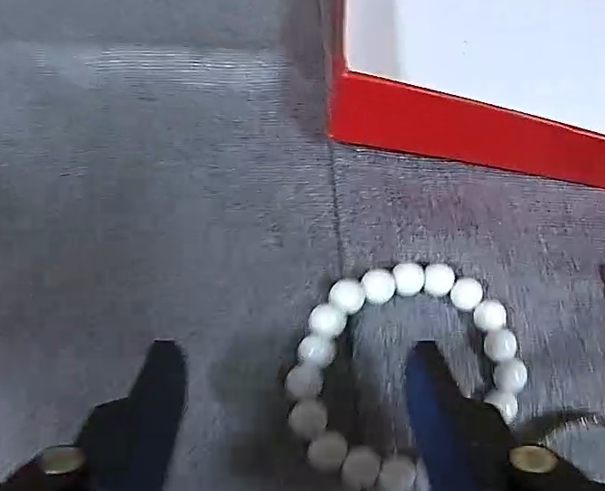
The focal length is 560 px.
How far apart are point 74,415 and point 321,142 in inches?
4.40

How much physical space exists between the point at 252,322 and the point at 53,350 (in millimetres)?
55

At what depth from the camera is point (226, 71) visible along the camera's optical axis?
18.8cm

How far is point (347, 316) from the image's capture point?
15.2 cm

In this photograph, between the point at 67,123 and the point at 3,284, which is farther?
the point at 67,123

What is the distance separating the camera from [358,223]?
16.5 cm

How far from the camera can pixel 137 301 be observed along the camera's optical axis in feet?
0.479

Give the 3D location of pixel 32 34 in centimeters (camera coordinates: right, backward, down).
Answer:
(-10.5, -18.6, -8.1)

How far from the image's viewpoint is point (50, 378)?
132mm

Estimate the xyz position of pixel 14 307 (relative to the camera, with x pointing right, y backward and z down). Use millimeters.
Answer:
(-80, -139, 18)

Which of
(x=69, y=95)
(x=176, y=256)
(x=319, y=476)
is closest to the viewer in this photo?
(x=319, y=476)

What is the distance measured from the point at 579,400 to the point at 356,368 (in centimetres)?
6.8

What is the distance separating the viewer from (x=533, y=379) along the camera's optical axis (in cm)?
14.7

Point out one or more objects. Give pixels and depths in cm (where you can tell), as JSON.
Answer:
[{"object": "empty red box", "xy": [471, 127], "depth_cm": 16.1}, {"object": "white bead bracelet", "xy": [407, 278]}]

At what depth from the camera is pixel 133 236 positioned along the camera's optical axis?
0.507 feet

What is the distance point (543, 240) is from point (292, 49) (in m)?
0.113

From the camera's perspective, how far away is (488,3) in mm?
218

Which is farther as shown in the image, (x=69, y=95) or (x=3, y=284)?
(x=69, y=95)
